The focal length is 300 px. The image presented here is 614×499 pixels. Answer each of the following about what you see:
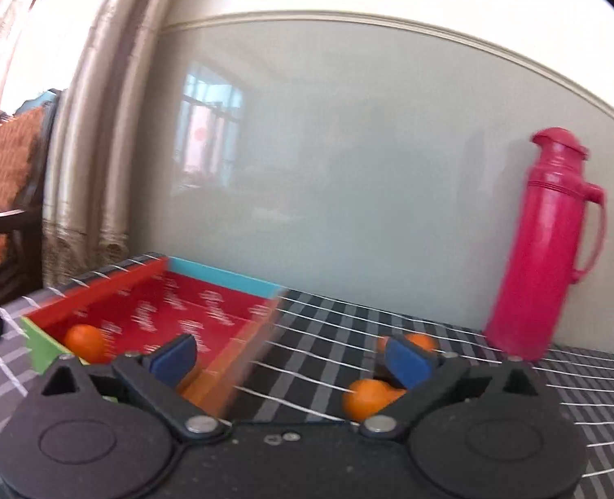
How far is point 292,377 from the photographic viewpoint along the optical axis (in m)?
0.28

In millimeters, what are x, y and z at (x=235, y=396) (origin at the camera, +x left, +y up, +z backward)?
(62, -128, -238)

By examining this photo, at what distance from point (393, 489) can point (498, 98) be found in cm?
62.7

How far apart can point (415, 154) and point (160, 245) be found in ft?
1.86

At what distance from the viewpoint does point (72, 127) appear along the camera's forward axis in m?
0.45

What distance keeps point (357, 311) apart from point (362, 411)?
27.1cm

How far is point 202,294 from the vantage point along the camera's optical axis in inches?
15.17

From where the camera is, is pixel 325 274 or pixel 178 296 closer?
pixel 178 296

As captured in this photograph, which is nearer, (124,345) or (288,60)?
(124,345)

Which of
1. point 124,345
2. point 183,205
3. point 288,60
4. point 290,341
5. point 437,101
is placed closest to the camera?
point 124,345

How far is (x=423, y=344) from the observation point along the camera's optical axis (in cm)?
32.8

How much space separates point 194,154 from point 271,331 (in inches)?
16.84

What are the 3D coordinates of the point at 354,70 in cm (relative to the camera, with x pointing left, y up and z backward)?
(-9.2, 33.6, -49.3)

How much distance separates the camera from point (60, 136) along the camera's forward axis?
0.45m

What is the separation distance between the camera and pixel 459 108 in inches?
18.24

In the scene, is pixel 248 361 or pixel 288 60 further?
pixel 288 60

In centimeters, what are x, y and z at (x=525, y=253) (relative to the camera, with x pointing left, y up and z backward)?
(-35.6, -0.1, -39.8)

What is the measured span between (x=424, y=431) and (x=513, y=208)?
56.5cm

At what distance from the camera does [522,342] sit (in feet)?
1.26

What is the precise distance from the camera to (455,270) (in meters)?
0.51

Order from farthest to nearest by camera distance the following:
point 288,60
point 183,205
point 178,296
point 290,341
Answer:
1. point 183,205
2. point 288,60
3. point 178,296
4. point 290,341

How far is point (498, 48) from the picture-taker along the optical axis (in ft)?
1.36

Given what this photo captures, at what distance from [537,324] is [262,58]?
2.306 feet
